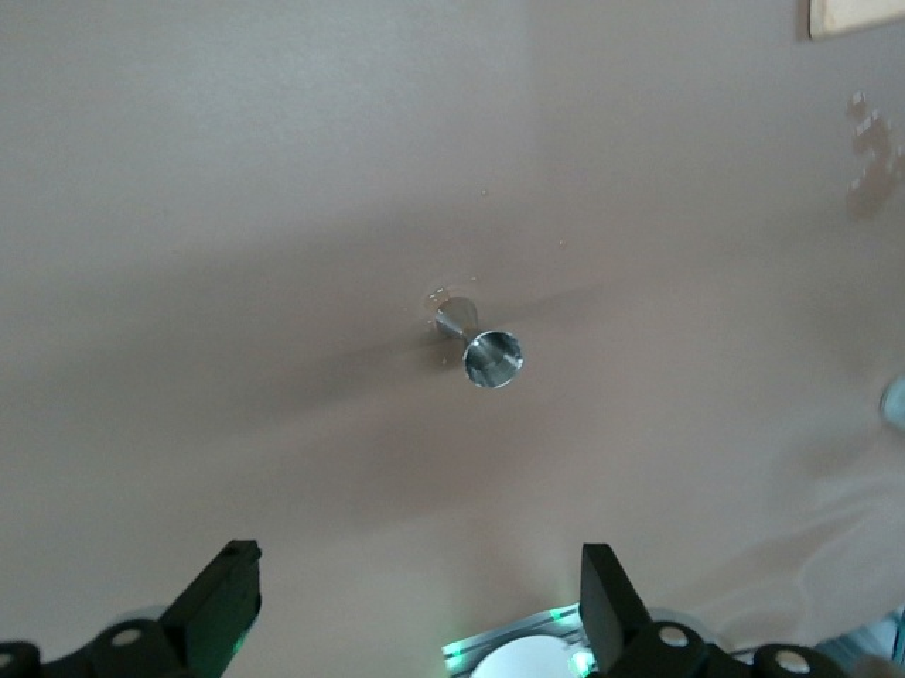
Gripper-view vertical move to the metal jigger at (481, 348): up
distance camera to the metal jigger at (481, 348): 45.0 cm
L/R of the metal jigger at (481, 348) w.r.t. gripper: right
